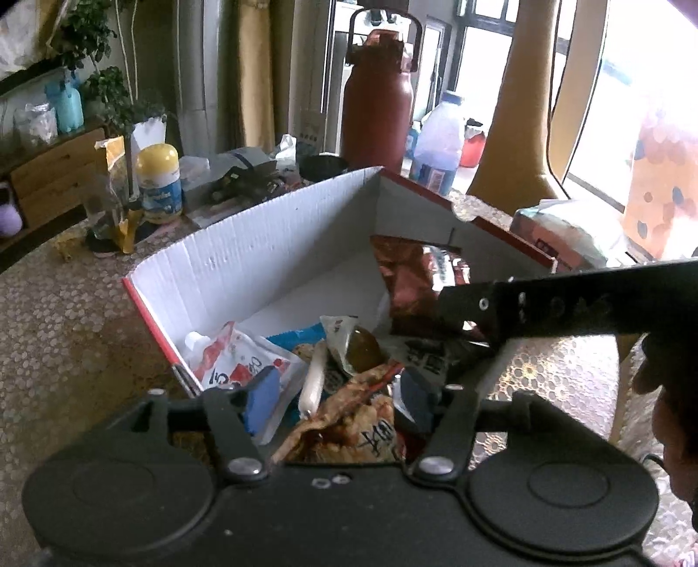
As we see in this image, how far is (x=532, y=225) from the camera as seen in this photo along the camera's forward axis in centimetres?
36.3

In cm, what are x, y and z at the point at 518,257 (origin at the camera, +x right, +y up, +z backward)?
(15.8, 3.5, -26.1)

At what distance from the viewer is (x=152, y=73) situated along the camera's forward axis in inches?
43.00

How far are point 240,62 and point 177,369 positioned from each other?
1.49m

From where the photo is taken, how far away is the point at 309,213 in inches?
11.59

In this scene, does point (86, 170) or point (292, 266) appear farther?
point (86, 170)

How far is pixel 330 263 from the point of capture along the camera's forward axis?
1.159ft

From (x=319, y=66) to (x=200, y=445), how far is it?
1494 mm

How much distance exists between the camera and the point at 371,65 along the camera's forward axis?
346 millimetres

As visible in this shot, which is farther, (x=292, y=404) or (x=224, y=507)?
(x=292, y=404)

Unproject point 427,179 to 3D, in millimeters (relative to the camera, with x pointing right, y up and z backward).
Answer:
(121, 167, -432)

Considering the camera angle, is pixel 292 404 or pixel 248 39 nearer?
pixel 292 404

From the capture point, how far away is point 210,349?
0.767ft

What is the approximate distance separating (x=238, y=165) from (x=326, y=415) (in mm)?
425

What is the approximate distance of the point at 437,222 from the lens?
0.31 metres

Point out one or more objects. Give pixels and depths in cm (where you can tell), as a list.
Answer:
- white-and-red spouted pouch [231,362]: 21.7 cm
- pale sausage stick [314,380]: 20.3 cm
- yellow-lidded tub [159,183]: 35.7 cm
- cardboard box [262,236]: 26.7 cm
- lace tablecloth [66,327]
- crumpled orange-brown bag [349,423]: 16.3 cm

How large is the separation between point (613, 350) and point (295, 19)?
1554mm

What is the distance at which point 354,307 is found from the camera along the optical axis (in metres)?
0.33
